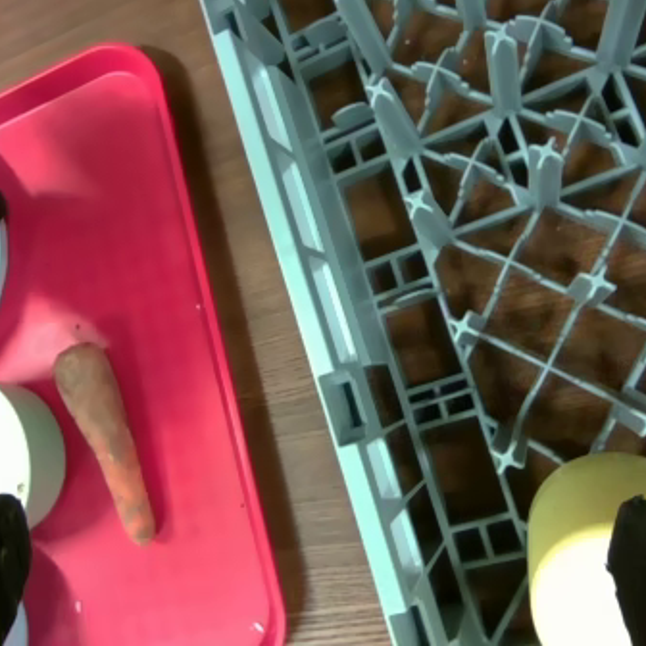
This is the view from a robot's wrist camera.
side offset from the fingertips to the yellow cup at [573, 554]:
7.9 centimeters to the right
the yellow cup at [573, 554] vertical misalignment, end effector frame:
8.1 centimeters down
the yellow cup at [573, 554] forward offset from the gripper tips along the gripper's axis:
7.1 centimeters
